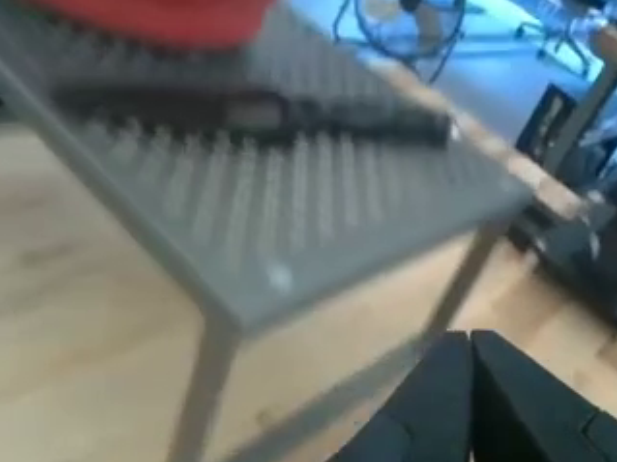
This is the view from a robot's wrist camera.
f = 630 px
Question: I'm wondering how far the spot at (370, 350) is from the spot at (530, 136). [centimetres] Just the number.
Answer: 216

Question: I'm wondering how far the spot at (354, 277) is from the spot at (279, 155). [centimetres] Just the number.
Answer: 7

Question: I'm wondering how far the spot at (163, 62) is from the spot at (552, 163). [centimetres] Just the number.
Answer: 167

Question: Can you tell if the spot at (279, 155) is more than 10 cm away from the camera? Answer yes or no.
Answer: Yes.

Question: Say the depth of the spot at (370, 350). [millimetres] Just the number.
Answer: 400

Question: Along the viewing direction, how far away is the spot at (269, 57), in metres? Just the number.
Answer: 0.36

